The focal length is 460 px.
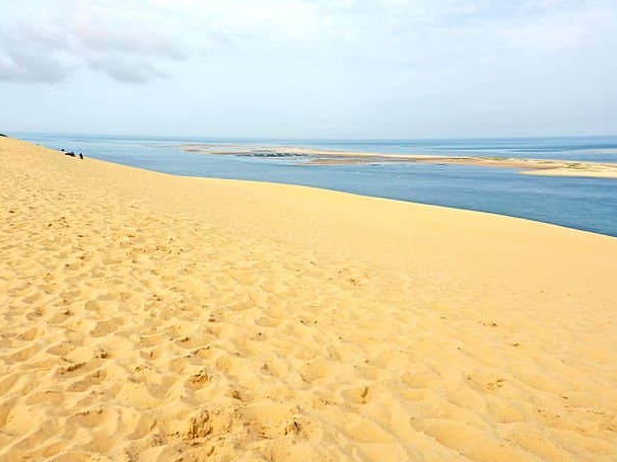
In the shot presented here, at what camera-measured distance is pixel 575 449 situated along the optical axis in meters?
3.15

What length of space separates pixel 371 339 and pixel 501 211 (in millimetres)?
21473

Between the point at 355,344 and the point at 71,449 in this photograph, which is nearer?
the point at 71,449

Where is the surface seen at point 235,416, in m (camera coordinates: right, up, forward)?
(-0.50, -1.28, 3.16)

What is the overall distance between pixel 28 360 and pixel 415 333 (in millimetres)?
3712

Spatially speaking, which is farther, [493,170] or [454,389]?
[493,170]

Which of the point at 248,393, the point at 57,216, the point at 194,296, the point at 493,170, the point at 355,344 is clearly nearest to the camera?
the point at 248,393

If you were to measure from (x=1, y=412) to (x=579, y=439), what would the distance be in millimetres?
3932

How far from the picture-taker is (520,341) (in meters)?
5.11

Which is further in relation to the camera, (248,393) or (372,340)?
(372,340)

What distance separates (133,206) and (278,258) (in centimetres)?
550

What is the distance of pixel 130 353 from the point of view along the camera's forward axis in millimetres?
3944

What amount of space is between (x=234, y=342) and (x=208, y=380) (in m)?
0.77

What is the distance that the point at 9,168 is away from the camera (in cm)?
1716

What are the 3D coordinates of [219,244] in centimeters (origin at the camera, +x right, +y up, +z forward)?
(-163, -25, 833)

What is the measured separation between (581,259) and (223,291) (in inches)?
381

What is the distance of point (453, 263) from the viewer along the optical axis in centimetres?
977

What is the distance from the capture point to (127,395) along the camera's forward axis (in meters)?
3.31

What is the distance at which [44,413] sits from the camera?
300 centimetres

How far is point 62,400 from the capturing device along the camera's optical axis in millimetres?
3173

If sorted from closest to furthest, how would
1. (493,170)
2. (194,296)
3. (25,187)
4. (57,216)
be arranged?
(194,296), (57,216), (25,187), (493,170)

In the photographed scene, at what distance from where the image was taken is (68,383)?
3.39 m

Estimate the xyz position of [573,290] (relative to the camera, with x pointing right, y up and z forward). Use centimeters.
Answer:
(469, -105, 814)
